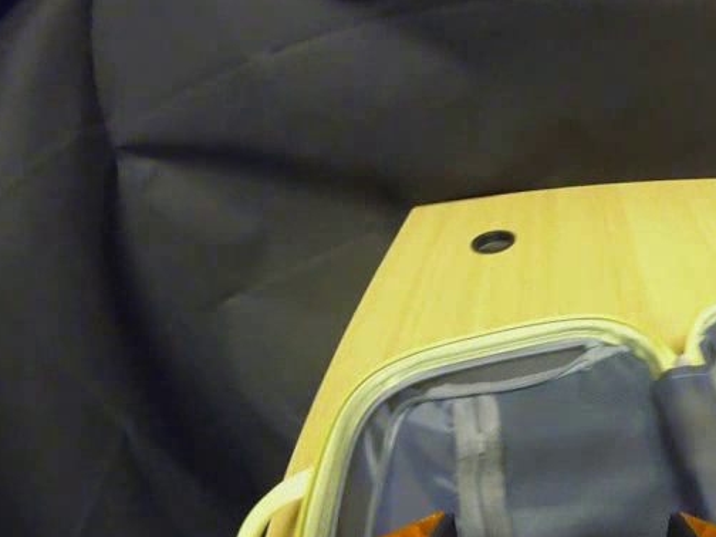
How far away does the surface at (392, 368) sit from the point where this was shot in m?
about 0.331 m

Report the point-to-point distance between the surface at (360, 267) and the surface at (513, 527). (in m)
about 0.555 m

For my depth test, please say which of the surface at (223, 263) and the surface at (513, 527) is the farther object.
the surface at (223, 263)

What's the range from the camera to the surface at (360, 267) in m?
about 0.738 m

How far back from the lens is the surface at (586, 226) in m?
about 0.510 m

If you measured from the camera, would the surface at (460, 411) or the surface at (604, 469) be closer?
the surface at (604, 469)

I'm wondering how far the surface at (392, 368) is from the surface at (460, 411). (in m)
about 0.063 m

